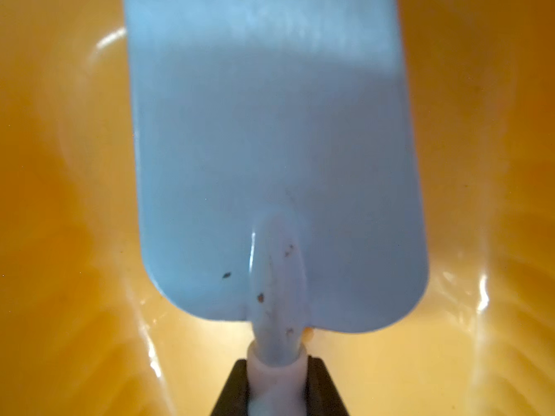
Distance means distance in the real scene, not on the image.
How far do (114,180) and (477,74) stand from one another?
0.118m

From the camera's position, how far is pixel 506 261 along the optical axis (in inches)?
3.73

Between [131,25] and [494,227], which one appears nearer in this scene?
[131,25]

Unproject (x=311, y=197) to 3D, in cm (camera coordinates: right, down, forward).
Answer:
(0.9, -0.2, 7.2)

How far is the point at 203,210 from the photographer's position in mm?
71

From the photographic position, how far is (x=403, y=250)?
7.3cm

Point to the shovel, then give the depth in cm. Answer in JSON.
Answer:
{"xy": [275, 166], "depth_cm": 7.1}

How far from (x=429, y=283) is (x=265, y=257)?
0.066m

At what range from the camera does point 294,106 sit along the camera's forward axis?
0.071 m

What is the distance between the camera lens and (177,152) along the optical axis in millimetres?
70

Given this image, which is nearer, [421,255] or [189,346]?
[421,255]

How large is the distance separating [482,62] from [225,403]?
0.374ft

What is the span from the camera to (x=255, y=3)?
6.8cm

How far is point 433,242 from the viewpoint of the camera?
0.095 meters

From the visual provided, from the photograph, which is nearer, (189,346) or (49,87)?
(49,87)

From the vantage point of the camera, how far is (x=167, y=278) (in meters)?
0.072

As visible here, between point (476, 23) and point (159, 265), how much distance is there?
0.106m

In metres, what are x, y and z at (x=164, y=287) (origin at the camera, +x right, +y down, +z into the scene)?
(-0.029, 0.019, 0.072)
